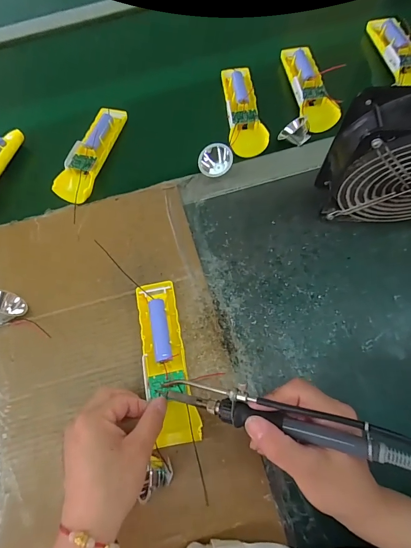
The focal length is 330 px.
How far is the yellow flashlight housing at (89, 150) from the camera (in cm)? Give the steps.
Edge pixels: (111, 108), (65, 201)
True size ~ 14.4 cm
Size in the image = sqrt((111 - 65)**2 + (201 - 108)**2) = 104 px
Distance from the camera = focal length * true size / size in the image = 330 * 14.4 / 104 = 45.7 cm
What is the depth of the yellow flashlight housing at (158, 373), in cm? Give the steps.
Edge pixels: (148, 284), (182, 444)
True size ~ 16.6 cm
Size in the image = sqrt((182 - 148)**2 + (444 - 284)**2) = 164 px
Distance from the camera = focal length * true size / size in the image = 330 * 16.6 / 164 = 33.4 cm
